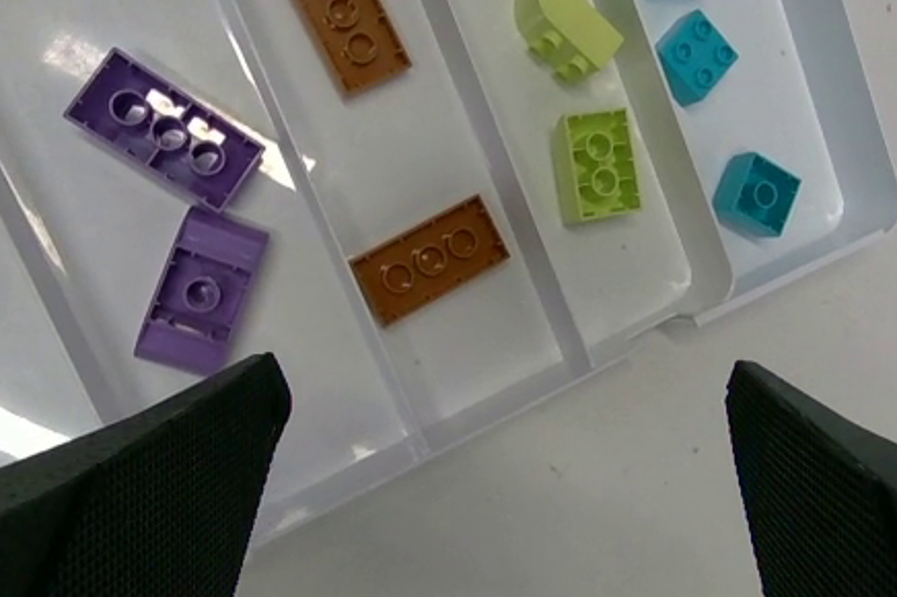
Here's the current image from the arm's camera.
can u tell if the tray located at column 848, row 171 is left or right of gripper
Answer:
My answer: right.
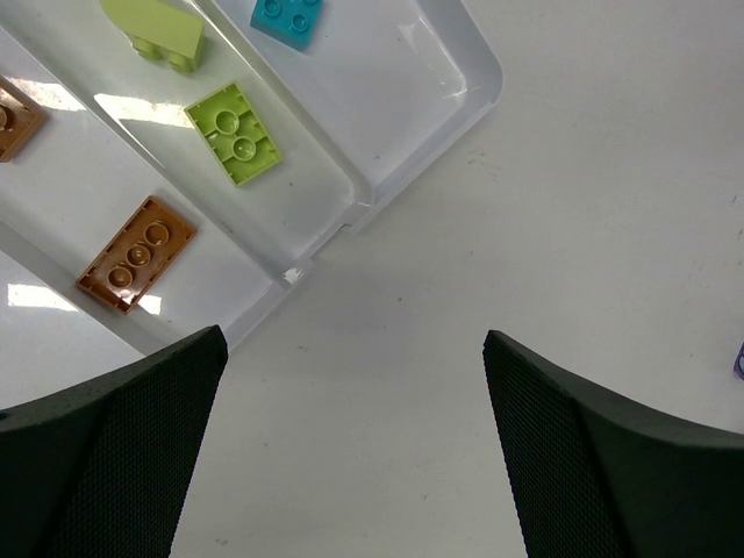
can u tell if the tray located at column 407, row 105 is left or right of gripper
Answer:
My answer: right.
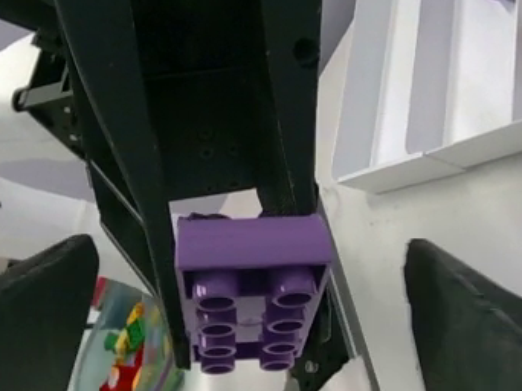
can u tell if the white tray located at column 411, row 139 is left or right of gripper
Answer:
My answer: right.
